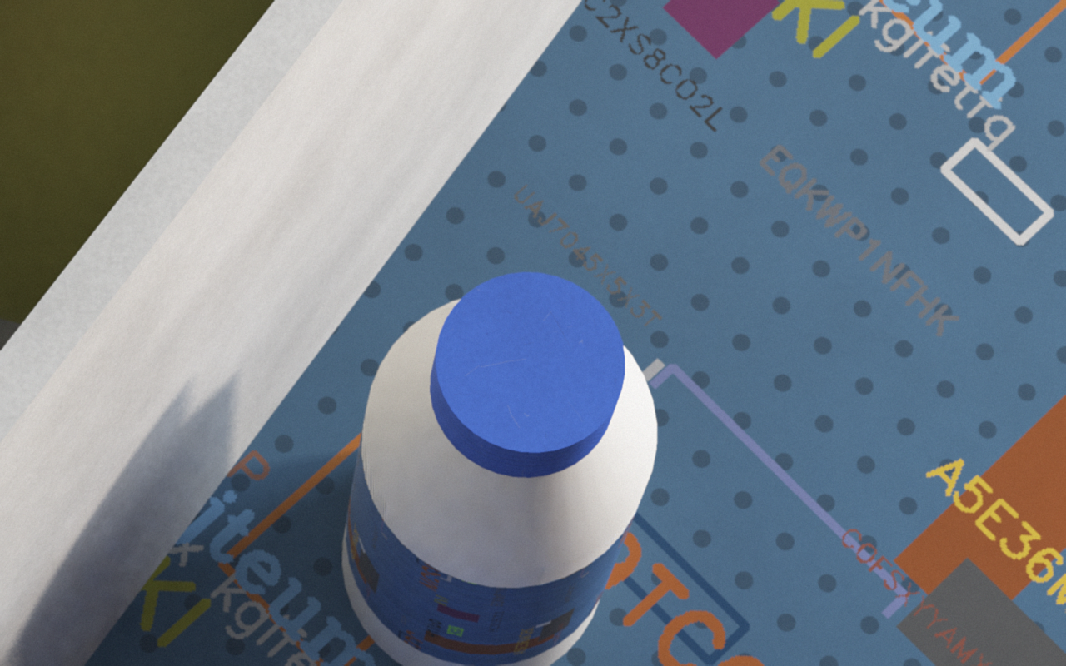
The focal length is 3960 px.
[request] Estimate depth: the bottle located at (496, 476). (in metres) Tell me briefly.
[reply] Measured from the camera, the bottle located at (496, 476) is 0.630 m away.
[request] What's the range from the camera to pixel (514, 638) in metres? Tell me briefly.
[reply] The distance from the camera to pixel (514, 638) is 0.686 m.
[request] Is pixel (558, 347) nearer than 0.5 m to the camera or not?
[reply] Nope
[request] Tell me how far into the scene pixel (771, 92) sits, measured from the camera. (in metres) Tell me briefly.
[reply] The distance between the lens and pixel (771, 92) is 0.761 m.
